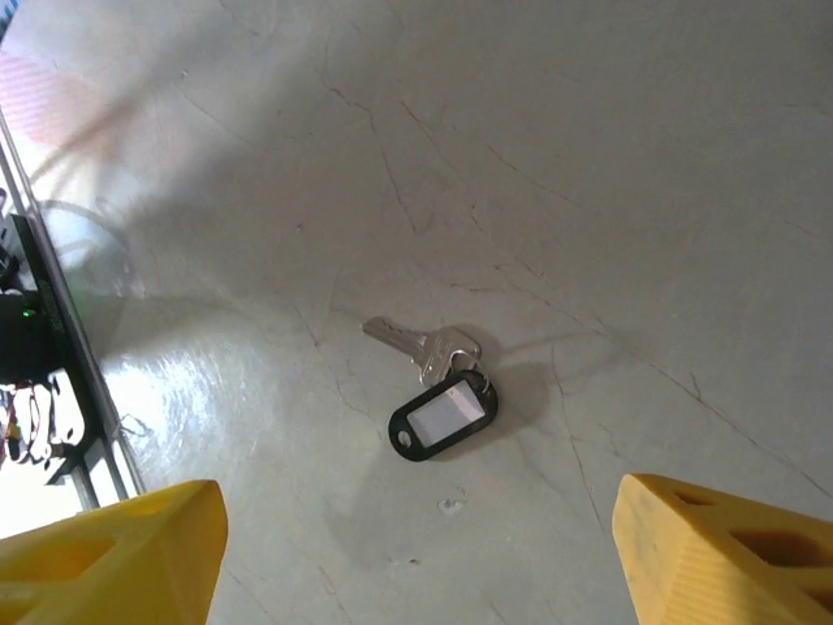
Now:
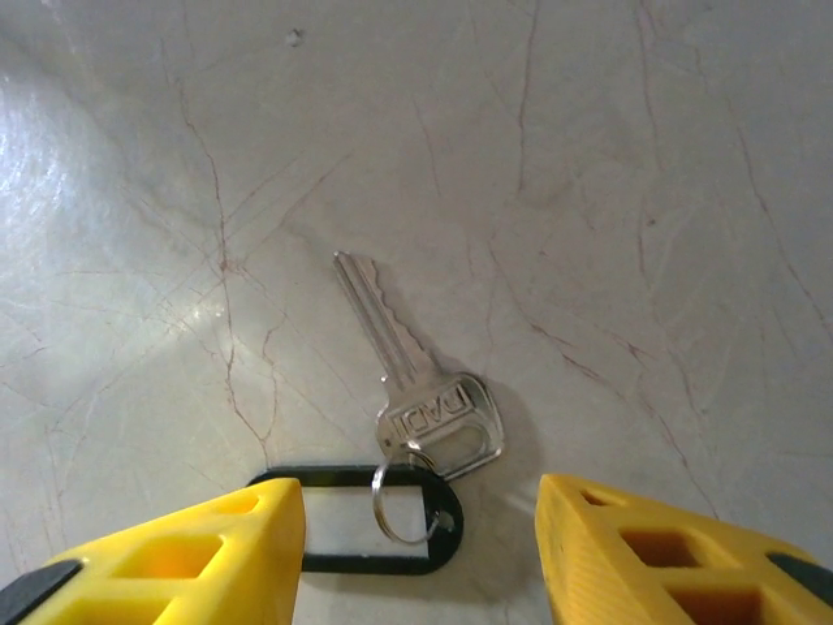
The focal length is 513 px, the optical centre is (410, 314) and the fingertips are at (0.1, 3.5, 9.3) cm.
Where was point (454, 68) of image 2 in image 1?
[364, 197]
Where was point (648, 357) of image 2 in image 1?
[505, 265]
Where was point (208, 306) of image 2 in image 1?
[318, 366]
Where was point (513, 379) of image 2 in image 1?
[455, 314]
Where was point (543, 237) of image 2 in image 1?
[433, 243]
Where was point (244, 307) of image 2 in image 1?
[332, 357]
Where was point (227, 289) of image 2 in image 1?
[322, 354]
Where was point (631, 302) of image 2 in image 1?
[484, 246]
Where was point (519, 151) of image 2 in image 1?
[406, 214]
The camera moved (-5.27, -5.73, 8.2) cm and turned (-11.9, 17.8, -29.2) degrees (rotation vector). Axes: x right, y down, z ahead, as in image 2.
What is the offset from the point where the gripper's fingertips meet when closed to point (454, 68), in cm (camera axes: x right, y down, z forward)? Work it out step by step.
In image 1: (364, 197)
Lens distortion: small
Without the rotation = (364, 197) rotated by (11.9, -17.8, 29.2) degrees = (294, 18)
Shift in x = 294 - 454 = -160 px
Pixels from centre = 294 - 410 = -116 px
Depth = (focal length × move right - pixels from centre × move ahead) / shift = (513 × (-5.27) - (-116) × 8.2) / (-160) = (-2703.51 - (-951.2)) / (-160) = -1752.31 / (-160) = 11.0 cm
Right of the camera = (x - centre x) × depth / focal length = (454 - 410) × 11.0 / 513 = 0.9 cm
Down from the camera = (y - centre y) × depth / focal length = (68 - 314) × 11.0 / 513 = -5.3 cm
Offset = (right, down, depth) - fingertips = (0.9, -5.3, 11.0) - (0.1, 3.5, 9.3) = (0.8, -8.8, 1.7) cm
Is that point where the fingertips would close? no
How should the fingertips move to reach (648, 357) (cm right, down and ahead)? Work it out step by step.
In image 1: (505, 265)
Lens distortion: small
Without the rotation = (505, 265) rotated by (11.9, -17.8, 29.2) degrees = (390, 173)
Shift in x = 390 - 648 = -258 px
Pixels from centre = 390 - 410 = -20 px
Depth = (focal length × move right - pixels from centre × move ahead) / shift = (513 × (-5.27) - (-20) × 8.2) / (-258) = (-2703.51 - (-164)) / (-258) = -2539.51 / (-258) = 9.8 cm
Right of the camera = (x - centre x) × depth / focal length = (648 - 410) × 9.8 / 513 = 4.5 cm
Down from the camera = (y - centre y) × depth / focal length = (357 - 314) × 9.8 / 513 = 0.8 cm
Offset = (right, down, depth) - fingertips = (4.5, 0.8, 9.8) - (0.1, 3.5, 9.3) = (4.4, -2.7, 0.5) cm
Is that point where the fingertips would close? no
